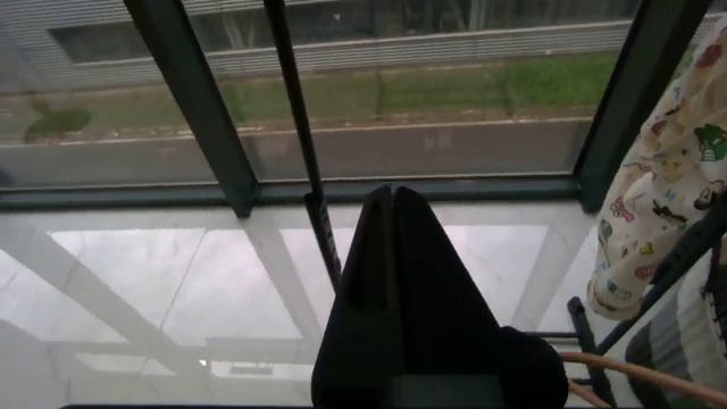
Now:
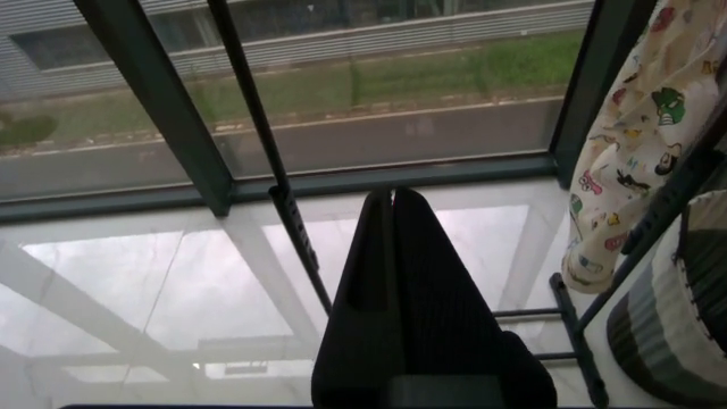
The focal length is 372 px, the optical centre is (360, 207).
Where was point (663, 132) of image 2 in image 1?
[705, 167]
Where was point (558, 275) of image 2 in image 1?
[577, 299]
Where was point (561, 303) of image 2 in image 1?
[579, 328]
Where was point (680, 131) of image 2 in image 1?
[723, 168]
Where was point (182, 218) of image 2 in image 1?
[204, 216]
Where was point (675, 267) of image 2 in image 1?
[703, 301]
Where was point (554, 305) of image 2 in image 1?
[571, 329]
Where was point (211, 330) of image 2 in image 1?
[227, 328]
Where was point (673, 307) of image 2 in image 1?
[699, 341]
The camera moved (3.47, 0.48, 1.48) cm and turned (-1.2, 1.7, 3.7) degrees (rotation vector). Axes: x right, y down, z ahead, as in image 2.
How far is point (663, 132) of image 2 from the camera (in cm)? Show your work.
In image 1: (705, 167)
Lens distortion: small
With the camera's turn undone = (705, 167) rotated by (1.2, -1.7, -3.7) degrees = (683, 139)
Disparity in x = 683 - 663 = 20 px
Pixels from centre = 683 - 360 = 323 px
Depth = (focal length * move right - pixels from centre * move ahead) / disparity = (372 * 3.47 - 323 * 1.48) / 20 = (1290.84 - 478.04) / 20 = 812.8 / 20 = 40.6 cm
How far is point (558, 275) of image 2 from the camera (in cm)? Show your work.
In image 1: (577, 299)
Lens distortion: small
With the camera's turn undone = (577, 299) rotated by (1.2, -1.7, -3.7) degrees = (567, 276)
Disparity in x = 567 - 558 = 9 px, too small to triangulate
Depth by eye ~ 114.2 cm
